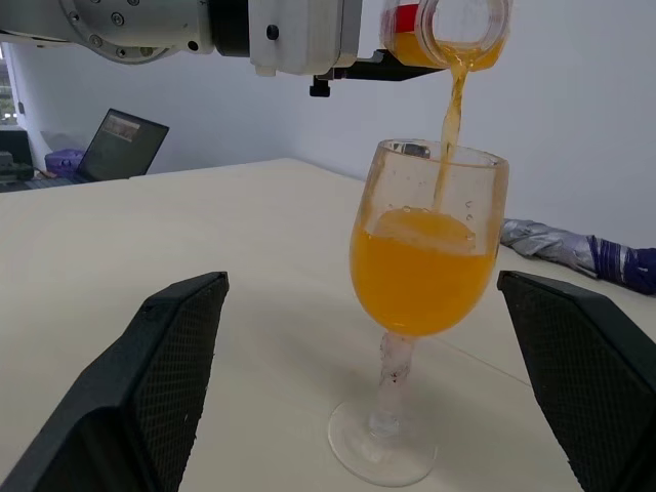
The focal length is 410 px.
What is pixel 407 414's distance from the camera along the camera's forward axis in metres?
0.256

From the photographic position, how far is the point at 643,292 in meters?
0.470

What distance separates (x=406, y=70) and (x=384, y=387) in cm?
18.3

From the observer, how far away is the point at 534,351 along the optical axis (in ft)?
0.286

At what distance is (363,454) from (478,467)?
0.066 meters

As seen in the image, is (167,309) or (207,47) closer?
(167,309)

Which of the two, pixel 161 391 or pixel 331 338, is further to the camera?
pixel 331 338

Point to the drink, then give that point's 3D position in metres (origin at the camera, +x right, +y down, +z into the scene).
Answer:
(421,272), at (0.045, 0.012, 0.179)

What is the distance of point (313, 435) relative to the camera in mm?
235

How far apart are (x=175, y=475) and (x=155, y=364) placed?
0.022 m

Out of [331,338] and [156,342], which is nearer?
[156,342]

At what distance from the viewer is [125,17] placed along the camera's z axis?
7.40 inches

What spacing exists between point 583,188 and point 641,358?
0.595 m

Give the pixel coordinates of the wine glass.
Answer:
(410,309)

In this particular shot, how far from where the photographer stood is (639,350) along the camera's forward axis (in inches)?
2.52

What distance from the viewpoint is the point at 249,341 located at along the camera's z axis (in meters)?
0.304

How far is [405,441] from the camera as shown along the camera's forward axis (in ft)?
0.777

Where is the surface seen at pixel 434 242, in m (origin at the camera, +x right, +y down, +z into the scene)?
(0.049, -0.001, 0.176)

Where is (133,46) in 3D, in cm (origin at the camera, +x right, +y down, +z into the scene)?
(-9.4, -10.0, 20.1)
